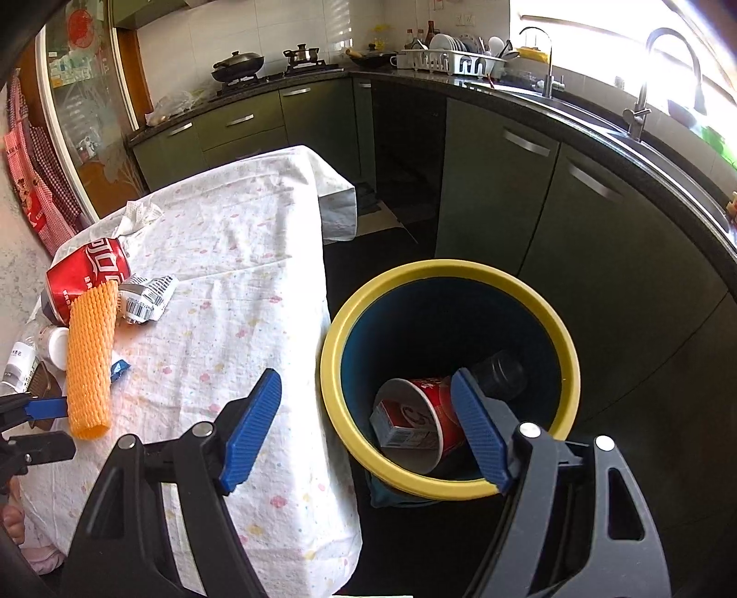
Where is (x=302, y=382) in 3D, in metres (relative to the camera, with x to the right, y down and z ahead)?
(-0.041, 0.053, 0.178)

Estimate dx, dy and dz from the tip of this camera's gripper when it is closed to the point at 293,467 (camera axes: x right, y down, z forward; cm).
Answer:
(-4.1, 5.6, 0.6)

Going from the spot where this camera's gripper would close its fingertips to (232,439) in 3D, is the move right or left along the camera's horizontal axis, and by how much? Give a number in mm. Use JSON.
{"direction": "left", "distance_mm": 40}

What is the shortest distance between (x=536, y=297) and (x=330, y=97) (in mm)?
1487

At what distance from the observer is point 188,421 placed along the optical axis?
0.150 meters

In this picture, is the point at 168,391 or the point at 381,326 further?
the point at 381,326

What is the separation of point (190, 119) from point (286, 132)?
54.5 cm

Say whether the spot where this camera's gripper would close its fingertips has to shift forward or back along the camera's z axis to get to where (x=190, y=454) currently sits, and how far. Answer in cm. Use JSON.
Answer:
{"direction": "back", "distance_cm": 7.0}

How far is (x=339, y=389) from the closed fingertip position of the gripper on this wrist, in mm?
93

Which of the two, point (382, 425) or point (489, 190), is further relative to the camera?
point (489, 190)

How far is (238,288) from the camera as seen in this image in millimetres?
226

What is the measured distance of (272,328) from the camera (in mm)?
194

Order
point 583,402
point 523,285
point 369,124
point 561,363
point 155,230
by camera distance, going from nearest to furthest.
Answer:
point 561,363
point 523,285
point 155,230
point 583,402
point 369,124

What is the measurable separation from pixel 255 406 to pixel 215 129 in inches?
62.12

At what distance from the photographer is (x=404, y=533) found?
0.574m

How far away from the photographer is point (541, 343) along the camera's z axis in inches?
9.69

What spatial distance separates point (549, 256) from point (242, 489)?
644mm

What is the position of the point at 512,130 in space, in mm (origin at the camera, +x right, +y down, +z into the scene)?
(319, -371, 469)

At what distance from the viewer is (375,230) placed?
1.372m

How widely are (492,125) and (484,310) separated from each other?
504 mm

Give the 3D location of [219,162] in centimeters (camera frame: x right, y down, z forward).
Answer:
(-79.7, -76.0, 126.0)

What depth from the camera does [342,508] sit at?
165 mm

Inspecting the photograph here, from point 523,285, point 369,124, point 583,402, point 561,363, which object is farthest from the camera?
point 369,124

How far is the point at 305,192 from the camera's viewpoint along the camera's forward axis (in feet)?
1.042

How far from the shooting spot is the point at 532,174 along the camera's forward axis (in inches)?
18.80

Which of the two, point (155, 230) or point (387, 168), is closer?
point (155, 230)

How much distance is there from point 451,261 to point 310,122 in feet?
4.620
